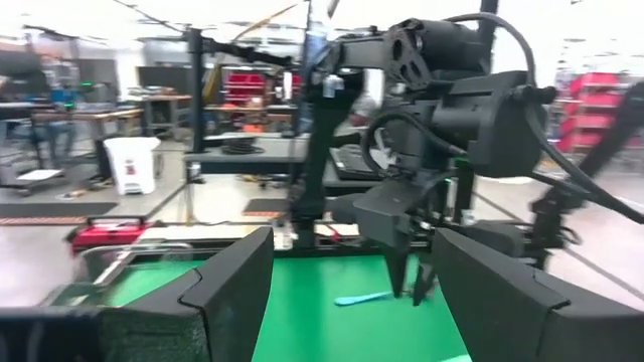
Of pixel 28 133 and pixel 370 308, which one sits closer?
pixel 370 308

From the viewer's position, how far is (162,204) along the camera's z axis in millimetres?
3304

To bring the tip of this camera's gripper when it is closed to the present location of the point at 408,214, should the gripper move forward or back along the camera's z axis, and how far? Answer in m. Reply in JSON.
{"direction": "forward", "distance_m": 0.154}

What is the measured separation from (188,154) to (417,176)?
3.171ft

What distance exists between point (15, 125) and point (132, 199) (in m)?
1.744

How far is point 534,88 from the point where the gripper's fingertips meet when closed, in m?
0.212

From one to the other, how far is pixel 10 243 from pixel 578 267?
4230mm

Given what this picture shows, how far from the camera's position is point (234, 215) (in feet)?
10.079

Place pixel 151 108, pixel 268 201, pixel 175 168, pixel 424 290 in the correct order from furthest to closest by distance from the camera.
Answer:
pixel 151 108
pixel 175 168
pixel 268 201
pixel 424 290

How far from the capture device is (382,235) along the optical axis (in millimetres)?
276

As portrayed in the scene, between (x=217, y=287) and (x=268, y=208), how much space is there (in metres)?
3.251

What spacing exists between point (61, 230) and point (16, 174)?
172.9cm

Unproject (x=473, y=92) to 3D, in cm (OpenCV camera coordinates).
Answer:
(11.3, -7.0, 24.7)

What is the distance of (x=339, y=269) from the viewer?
2.214ft

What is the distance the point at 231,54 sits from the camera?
109.8cm

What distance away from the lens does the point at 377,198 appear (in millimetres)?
289

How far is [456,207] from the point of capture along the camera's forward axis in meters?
0.743

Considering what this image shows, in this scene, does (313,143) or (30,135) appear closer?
(313,143)

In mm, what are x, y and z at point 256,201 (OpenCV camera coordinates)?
(-725, 186, 3441)

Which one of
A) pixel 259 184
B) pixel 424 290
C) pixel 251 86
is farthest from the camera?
pixel 251 86

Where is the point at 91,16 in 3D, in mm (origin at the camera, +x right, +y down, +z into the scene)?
(-3244, -2324, 4473)

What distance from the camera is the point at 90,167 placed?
4071 millimetres

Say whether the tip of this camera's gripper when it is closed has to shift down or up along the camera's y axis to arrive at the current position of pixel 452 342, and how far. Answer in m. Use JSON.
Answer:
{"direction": "down", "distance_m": 0.219}

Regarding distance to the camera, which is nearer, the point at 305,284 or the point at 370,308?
the point at 370,308

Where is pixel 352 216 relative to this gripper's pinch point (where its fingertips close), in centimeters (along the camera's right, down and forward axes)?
(1.9, 1.6, 23.7)

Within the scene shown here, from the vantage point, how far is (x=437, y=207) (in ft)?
1.020

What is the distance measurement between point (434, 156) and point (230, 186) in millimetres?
3791
